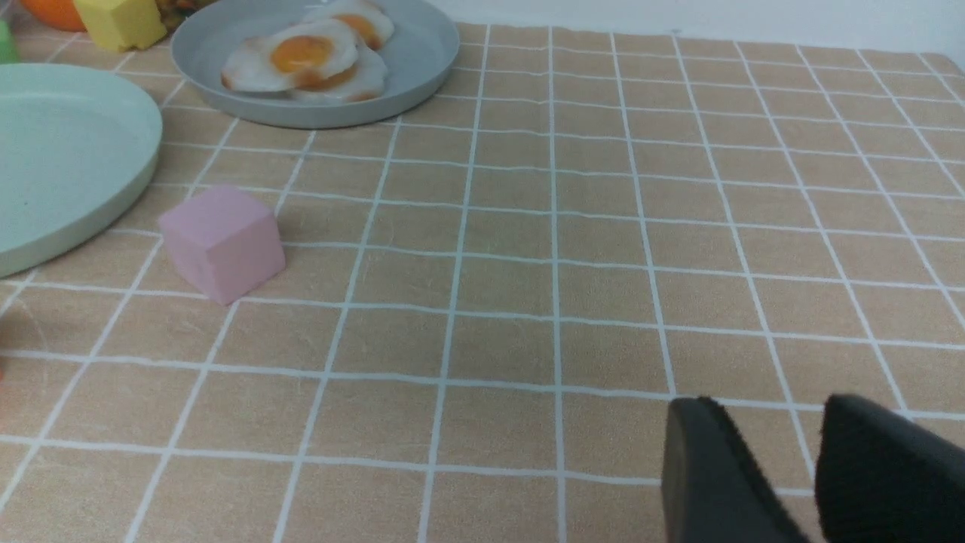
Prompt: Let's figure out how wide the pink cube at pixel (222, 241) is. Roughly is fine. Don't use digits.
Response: Five centimetres

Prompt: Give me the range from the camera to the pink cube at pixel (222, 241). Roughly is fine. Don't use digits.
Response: Twenty-nine centimetres

